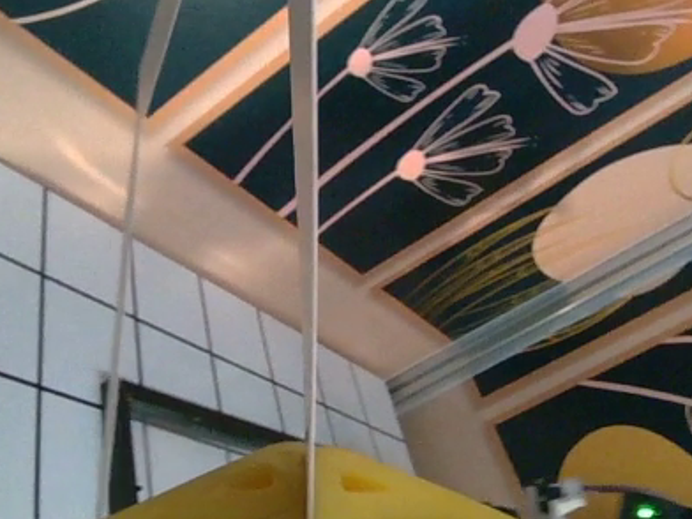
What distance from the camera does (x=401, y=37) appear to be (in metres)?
0.58

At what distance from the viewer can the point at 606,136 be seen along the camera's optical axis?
0.76m

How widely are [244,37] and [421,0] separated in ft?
0.48

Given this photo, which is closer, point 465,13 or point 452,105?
point 465,13

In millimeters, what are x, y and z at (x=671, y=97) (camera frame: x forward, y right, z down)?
(735, 334, -167)

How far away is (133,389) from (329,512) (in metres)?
0.50

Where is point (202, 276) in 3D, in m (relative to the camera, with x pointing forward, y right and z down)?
(0.742, -0.155, 0.018)

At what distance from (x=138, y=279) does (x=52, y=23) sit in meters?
0.25

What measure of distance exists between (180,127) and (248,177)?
0.09 meters

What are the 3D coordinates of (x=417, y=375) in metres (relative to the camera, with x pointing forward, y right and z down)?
(1.043, 0.103, 0.168)

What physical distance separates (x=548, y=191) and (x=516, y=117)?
0.456ft

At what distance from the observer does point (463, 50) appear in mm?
610

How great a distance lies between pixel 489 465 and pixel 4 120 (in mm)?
743

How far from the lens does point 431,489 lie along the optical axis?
8.0 centimetres

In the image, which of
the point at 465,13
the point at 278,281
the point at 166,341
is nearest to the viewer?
the point at 465,13

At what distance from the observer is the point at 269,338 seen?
0.80m

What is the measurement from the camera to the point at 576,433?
0.93 meters

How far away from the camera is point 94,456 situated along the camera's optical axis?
48.5 cm

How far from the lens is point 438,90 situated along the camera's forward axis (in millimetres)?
639

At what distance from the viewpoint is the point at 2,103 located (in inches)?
20.45

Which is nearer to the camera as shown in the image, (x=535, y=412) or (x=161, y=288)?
(x=161, y=288)

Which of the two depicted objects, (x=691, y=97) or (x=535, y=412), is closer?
(x=691, y=97)

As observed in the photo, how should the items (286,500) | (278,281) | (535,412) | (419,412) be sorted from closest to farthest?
1. (286,500)
2. (278,281)
3. (535,412)
4. (419,412)
